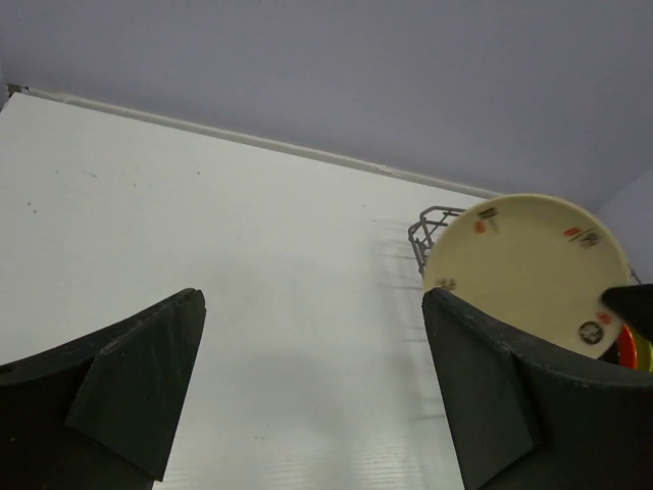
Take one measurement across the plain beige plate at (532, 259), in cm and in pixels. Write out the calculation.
Physical size: about 12.4 cm
Edge pixels: (449, 226), (603, 290)
Size in pixels = sqrt((603 - 449)^2 + (290 - 226)^2) = 167 px
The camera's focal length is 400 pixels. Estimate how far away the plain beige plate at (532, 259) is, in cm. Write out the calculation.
Depth = focal length * physical size / size in pixels = 400 * 12.4 / 167 = 29.7 cm
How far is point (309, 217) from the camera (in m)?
0.611
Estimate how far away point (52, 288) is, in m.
0.417
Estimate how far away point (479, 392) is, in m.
0.100
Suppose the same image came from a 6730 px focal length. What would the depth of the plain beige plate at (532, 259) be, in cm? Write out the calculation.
Depth = focal length * physical size / size in pixels = 6730 * 12.4 / 167 = 499.7 cm
